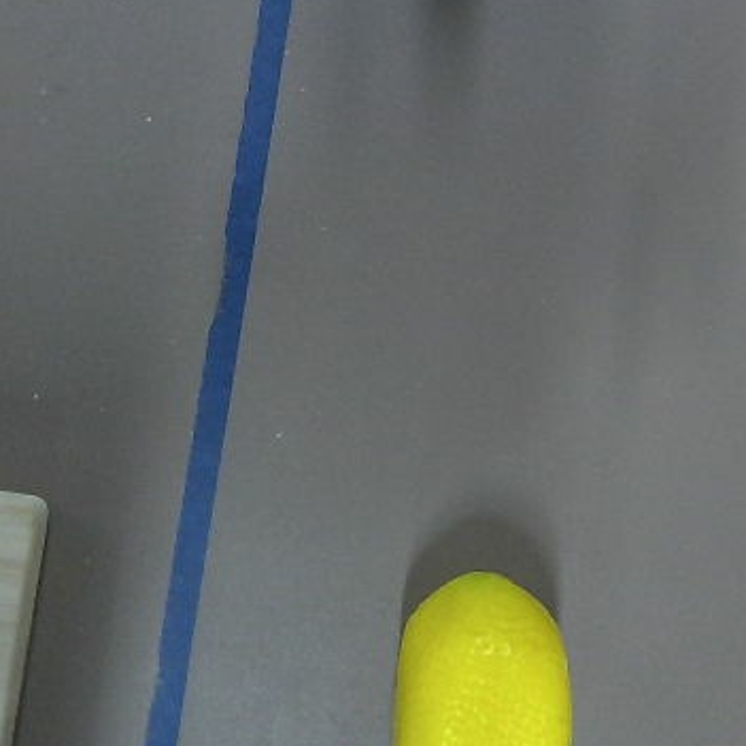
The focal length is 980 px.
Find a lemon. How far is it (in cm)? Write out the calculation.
Pixel: (485, 689)
Endpoints: (398, 688), (568, 688)
Apparent span = 568 - 398 = 170 px
Actual span: about 5.0 cm
Distance = focal length * actual span / apparent span = 980 * 5.0 / 170 = 28.8 cm
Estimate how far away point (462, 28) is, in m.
0.32
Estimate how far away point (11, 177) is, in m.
0.31
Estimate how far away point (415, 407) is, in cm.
32.0
